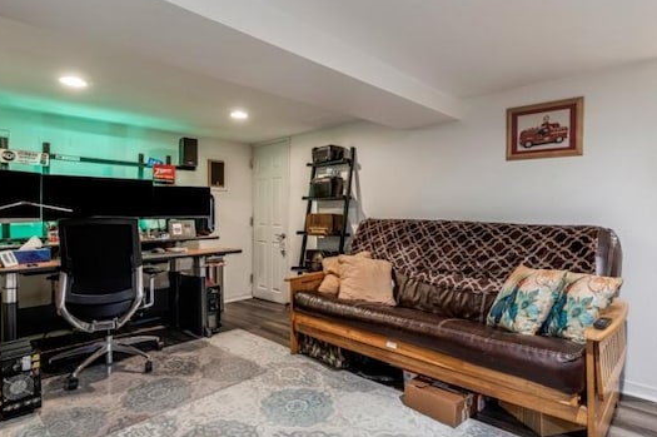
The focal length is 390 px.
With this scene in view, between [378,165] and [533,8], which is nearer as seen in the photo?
[533,8]

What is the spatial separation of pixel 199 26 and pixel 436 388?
7.57ft

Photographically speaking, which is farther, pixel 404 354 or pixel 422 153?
pixel 422 153

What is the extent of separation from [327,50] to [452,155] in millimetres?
1718

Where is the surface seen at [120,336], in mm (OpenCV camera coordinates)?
(-1991, 1129, 3843)

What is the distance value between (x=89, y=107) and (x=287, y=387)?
3028 millimetres

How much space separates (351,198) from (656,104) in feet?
8.80

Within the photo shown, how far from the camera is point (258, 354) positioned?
10.7ft

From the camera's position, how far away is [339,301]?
2.97m

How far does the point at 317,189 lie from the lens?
14.0 feet

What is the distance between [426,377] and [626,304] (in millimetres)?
1237

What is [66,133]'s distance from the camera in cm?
397

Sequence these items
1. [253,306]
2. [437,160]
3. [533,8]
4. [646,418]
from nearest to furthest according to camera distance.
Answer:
[533,8] < [646,418] < [437,160] < [253,306]

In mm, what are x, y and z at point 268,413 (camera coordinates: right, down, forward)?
(-348, 1142, 2316)

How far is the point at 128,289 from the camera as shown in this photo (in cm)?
299

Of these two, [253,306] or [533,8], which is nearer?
[533,8]

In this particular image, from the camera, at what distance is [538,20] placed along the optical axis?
1.95 m

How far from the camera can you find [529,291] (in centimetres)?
223

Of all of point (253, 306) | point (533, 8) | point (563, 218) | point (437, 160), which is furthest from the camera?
point (253, 306)

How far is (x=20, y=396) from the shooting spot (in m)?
2.34

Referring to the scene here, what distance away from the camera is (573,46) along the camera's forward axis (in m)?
2.26

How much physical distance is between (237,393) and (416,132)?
8.84 ft

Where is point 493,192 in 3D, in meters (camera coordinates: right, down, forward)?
(1.36, -0.22, 3.17)
